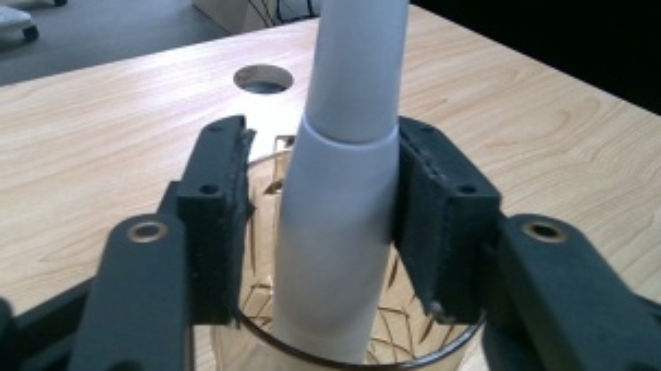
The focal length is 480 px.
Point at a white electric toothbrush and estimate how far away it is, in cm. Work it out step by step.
Location: (341, 180)
Edges: (306, 106), (395, 116)
Size in pixels = √((395 − 306)² + (116 − 106)²) = 90 px
Physical size ≈ 1.6 cm
Distance from the camera = focal length × physical size ÷ size in pixels = 480 × 1.6 ÷ 90 = 8.5 cm
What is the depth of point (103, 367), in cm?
4.7
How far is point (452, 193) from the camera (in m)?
0.075
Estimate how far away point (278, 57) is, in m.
0.424
